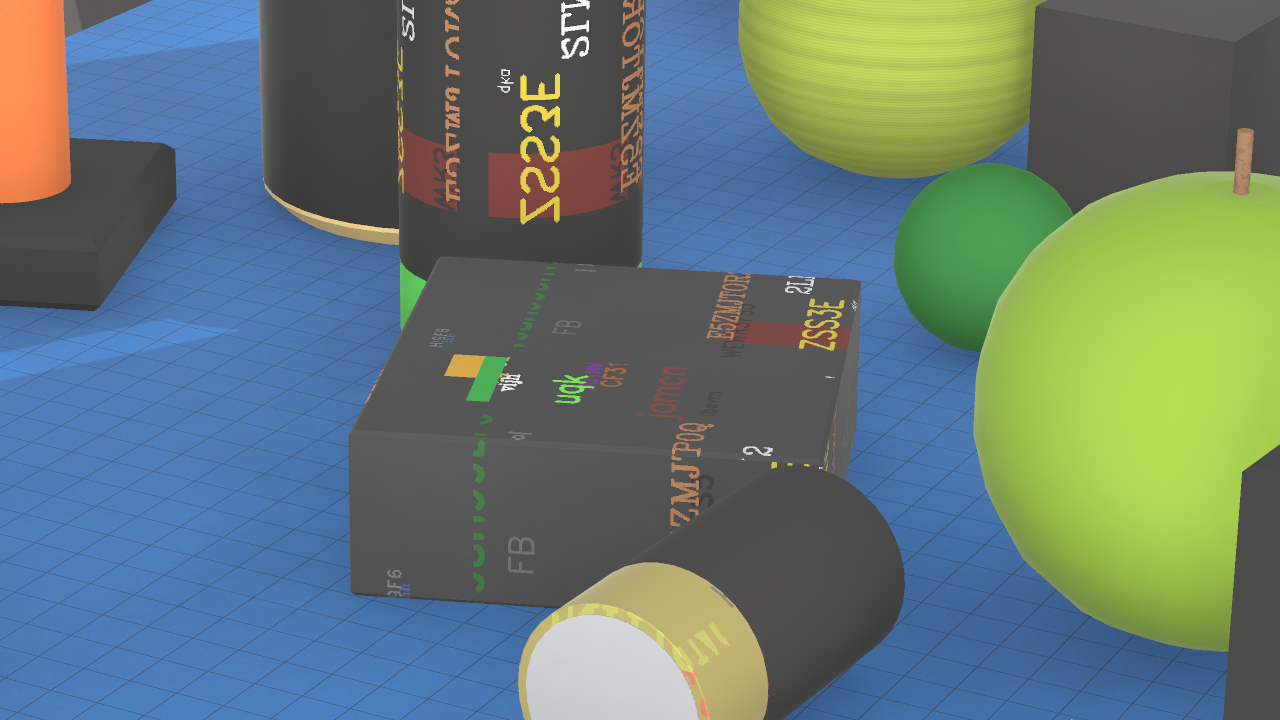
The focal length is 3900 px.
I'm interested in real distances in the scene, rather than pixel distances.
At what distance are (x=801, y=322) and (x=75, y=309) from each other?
0.529 ft

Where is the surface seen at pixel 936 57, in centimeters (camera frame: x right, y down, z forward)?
(6.1, -6.2, 80.5)

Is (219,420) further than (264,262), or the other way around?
(264,262)

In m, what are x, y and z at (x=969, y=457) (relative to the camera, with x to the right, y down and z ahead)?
(0.059, 0.017, 0.699)

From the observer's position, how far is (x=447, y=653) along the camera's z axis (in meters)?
0.622

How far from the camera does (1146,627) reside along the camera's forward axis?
0.610m

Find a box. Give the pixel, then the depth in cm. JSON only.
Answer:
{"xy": [585, 419], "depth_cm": 63.6}

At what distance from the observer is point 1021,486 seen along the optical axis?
1.991ft

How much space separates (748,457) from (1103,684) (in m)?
0.067

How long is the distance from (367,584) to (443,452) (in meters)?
0.028

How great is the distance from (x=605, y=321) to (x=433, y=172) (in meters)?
0.065

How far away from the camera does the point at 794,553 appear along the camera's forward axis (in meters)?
0.588

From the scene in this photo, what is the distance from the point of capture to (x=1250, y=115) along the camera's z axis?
2.626ft

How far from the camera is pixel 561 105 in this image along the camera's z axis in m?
0.716

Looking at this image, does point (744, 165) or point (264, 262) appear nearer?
point (264, 262)

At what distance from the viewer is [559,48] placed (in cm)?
71.2

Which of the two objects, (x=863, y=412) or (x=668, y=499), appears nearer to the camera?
(x=668, y=499)

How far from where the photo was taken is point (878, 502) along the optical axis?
2.231ft
